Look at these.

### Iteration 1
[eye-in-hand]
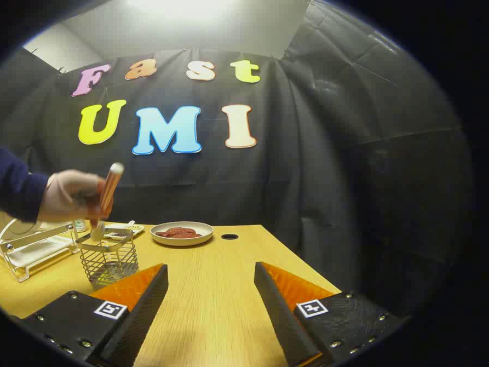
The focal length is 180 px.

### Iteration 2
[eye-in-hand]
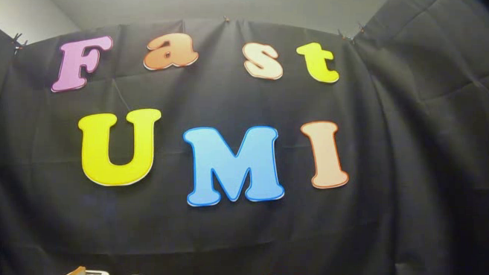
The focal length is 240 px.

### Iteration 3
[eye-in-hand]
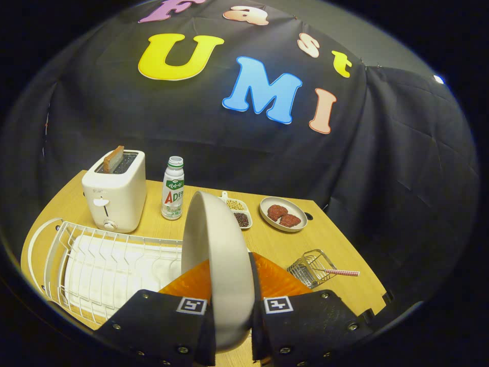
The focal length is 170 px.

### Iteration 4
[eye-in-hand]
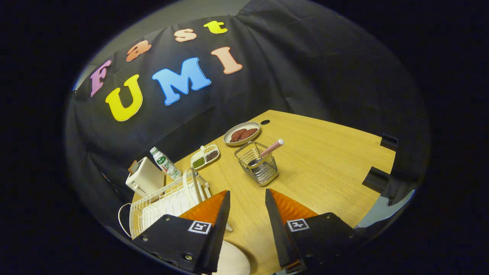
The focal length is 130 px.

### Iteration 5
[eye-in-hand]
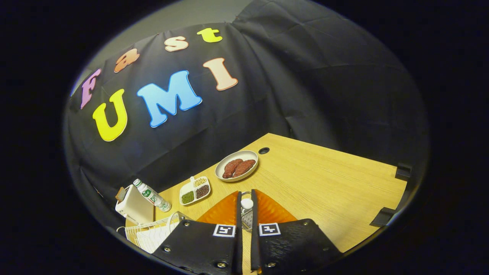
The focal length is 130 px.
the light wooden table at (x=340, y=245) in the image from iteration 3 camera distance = 19.4 inches
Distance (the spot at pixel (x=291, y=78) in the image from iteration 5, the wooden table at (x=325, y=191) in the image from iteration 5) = 32.5 inches
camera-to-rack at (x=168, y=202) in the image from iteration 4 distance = 13.7 inches
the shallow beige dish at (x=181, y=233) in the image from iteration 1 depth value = 19.5 inches
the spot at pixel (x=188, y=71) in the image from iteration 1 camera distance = 34.8 inches
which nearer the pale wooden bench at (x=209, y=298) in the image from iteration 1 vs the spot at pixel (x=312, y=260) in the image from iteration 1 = The pale wooden bench at (x=209, y=298) in the image from iteration 1
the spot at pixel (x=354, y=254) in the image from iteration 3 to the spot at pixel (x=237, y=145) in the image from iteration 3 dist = 27.7 inches
